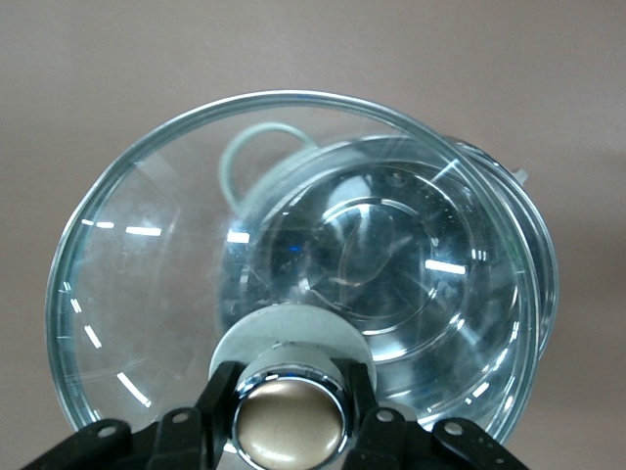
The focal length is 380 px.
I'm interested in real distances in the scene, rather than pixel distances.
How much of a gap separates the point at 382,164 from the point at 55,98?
0.336 metres

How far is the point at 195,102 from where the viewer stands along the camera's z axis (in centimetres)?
35.7

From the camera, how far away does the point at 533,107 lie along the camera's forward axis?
361 mm

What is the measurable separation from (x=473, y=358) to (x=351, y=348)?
0.289 ft

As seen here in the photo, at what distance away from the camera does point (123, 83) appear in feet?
1.157

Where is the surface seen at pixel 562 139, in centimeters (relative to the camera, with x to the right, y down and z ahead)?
(24.2, -9.8, 36.8)

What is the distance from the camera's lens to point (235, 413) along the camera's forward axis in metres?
0.130

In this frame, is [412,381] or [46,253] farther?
[46,253]

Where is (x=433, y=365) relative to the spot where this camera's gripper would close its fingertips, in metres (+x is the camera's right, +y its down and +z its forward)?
(0.076, 0.009, 0.048)

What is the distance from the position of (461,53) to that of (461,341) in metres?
0.274

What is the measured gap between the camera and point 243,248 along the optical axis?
0.210m

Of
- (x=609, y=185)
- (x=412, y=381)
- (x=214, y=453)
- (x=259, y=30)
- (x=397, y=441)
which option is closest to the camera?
(x=397, y=441)

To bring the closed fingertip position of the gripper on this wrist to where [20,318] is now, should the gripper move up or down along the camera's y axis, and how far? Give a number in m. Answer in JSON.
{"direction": "down", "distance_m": 0.024}

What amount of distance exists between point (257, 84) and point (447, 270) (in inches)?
9.87

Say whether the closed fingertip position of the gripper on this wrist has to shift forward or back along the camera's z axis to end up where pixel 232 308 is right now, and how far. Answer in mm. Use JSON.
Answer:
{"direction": "forward", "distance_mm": 53}

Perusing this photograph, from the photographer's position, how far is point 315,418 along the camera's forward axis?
0.426ft

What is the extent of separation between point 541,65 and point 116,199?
0.380 meters

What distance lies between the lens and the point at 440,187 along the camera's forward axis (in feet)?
0.638

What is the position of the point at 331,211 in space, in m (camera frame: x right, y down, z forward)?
(0.009, -0.017, 0.223)

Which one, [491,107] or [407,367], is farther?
[491,107]

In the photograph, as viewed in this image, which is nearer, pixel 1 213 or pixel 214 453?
pixel 214 453

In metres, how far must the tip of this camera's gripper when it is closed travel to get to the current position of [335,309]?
0.069

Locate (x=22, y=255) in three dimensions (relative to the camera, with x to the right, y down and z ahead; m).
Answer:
(-0.306, 0.016, 0.391)

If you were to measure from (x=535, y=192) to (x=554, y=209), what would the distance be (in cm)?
2.7

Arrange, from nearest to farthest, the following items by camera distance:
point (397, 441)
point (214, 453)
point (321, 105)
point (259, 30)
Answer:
1. point (397, 441)
2. point (214, 453)
3. point (321, 105)
4. point (259, 30)

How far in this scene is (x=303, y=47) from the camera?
1.137ft

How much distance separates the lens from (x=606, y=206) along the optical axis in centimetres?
38.4
